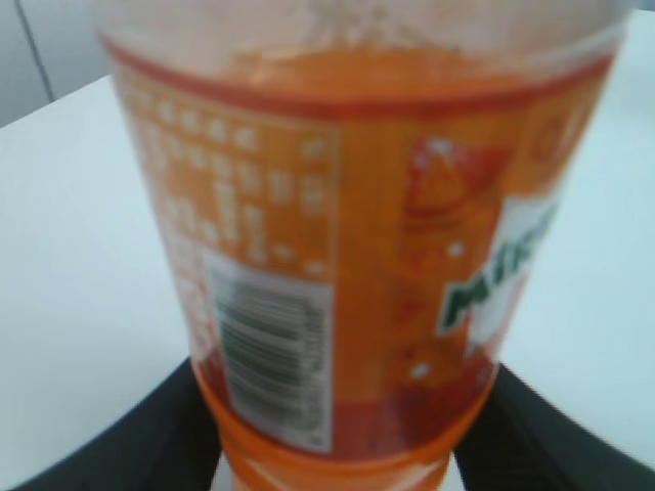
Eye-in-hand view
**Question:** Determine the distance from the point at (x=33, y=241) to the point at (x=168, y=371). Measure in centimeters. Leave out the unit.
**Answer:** 12.7

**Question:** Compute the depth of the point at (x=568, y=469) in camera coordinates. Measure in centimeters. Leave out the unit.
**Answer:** 7.0

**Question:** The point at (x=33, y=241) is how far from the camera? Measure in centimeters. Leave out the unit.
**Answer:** 27.5

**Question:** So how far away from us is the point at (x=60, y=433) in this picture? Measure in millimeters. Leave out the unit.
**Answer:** 187

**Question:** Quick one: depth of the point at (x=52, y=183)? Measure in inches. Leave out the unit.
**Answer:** 12.6

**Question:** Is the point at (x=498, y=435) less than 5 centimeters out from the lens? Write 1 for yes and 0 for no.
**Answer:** 0

